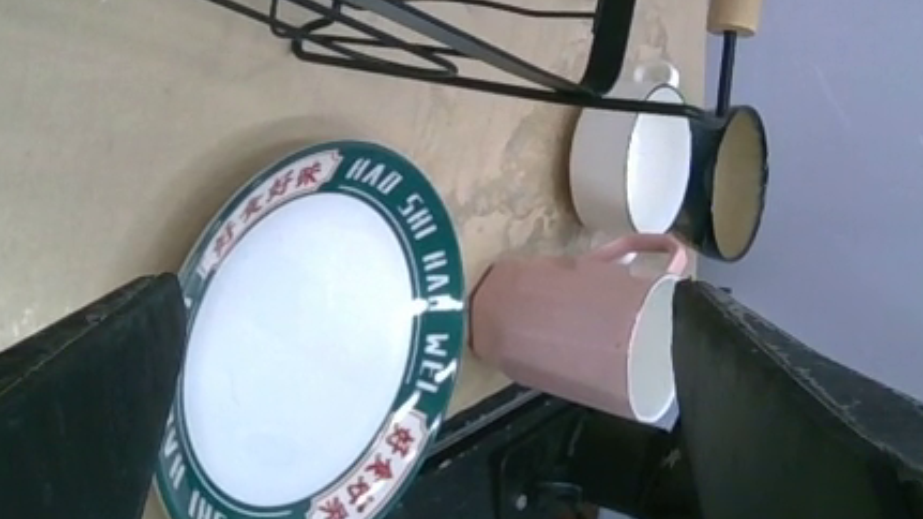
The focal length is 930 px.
### Which side should I shove the glossy plate at pixel <322, 275> from, left or right, so it slides out of the frame across the more distant side edge?
[A] left
[B] right
A

### Pushed sideways the long way to the frame's border, which border does the glossy plate at pixel <322, 275> hit, right or left?
[A] right
[B] left
A

